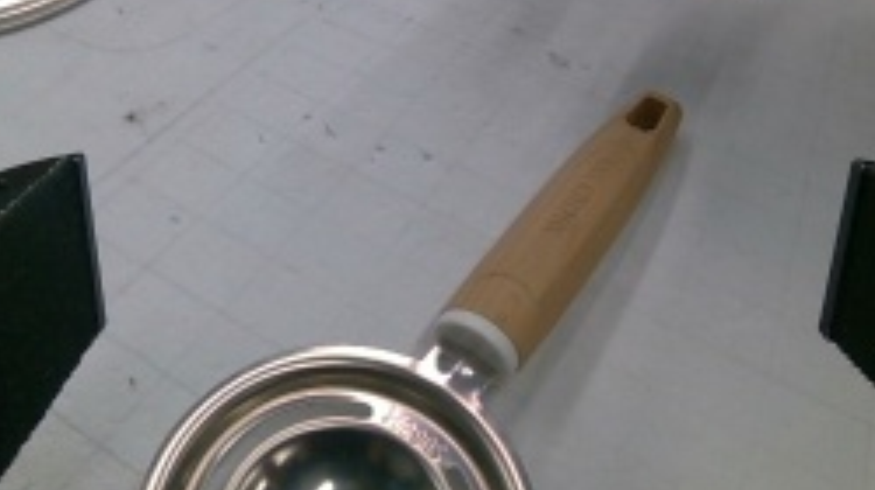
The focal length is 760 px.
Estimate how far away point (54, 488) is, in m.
0.147
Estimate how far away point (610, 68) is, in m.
0.274
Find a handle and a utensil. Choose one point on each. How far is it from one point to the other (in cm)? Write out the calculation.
Handle: at (523, 288), depth ≈ 17.1 cm
Utensil: at (341, 460), depth ≈ 15.3 cm
Difference in the image plane ≈ 5.1 cm
Depth difference = 17.1 - 15.3 = 1.8 cm
Distance = √(difference in the image plane² + depth difference²) = √(5.1² + 1.8²) = 5.4 cm
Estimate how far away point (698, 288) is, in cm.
20.2
